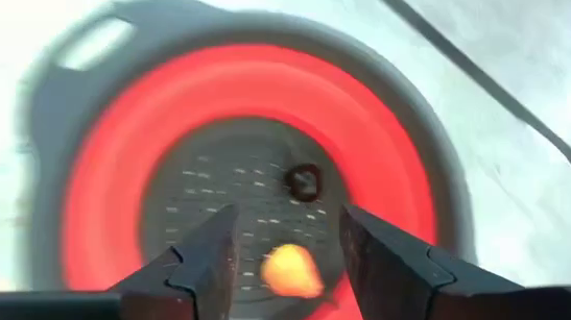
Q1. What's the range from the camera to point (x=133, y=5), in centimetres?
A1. Depth: 15.4 centimetres.

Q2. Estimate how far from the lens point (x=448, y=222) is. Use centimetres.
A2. Looks like 17.6 centimetres.

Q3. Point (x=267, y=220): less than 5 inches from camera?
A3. no

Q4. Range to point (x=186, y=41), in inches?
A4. Roughly 6.2 inches from the viewpoint.

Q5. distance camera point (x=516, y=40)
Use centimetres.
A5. Estimated at 46.9 centimetres.

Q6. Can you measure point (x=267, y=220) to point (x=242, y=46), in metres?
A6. My estimate is 0.111 metres.

